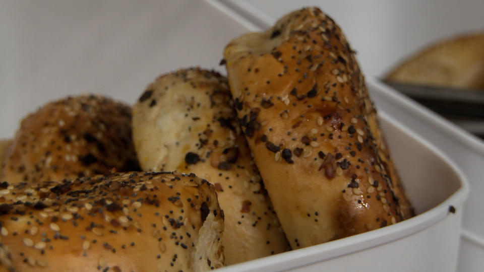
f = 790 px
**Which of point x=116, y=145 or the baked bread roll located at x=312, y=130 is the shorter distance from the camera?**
Of point x=116, y=145 and the baked bread roll located at x=312, y=130, the one in front from the camera's view is the baked bread roll located at x=312, y=130.

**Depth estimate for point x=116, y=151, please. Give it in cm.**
Seen from the camera, point x=116, y=151 lies at a depth of 38.9 centimetres.

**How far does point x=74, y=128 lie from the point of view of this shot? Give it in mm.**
Looking through the camera, point x=74, y=128 is about 384 millimetres away.

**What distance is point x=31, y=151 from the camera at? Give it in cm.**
Point x=31, y=151 lies at roughly 37.6 centimetres from the camera.

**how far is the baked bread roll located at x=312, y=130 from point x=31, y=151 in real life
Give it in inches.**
The real-world distance between point x=31, y=151 and the baked bread roll located at x=312, y=130 is approximately 5.6 inches.

